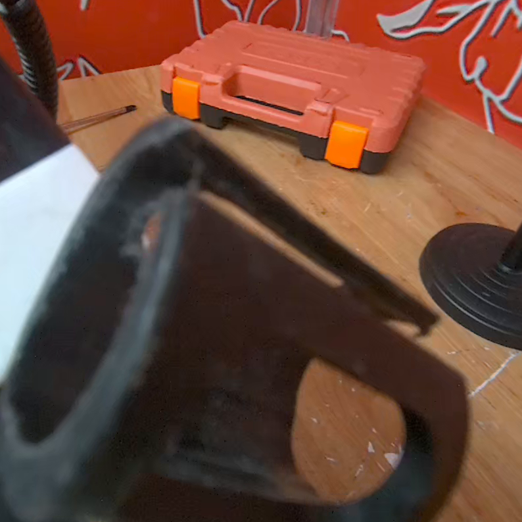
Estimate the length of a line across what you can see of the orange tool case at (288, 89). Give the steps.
Actual size ≈ 27.5 cm
Opposite edges: (165, 59), (409, 120)
Size in pixels = sqrt((409 - 165)^2 + (120 - 59)^2) = 252 px
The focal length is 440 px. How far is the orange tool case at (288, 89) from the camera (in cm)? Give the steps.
Distance from the camera = focal length * actual size / size in pixels = 440 * 27.5 / 252 = 48.0 cm
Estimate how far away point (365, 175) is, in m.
0.45
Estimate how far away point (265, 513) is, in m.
0.05
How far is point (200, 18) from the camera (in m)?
0.69
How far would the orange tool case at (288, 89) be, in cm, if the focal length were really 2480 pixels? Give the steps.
Distance from the camera = focal length * actual size / size in pixels = 2480 * 27.5 / 252 = 270.6 cm
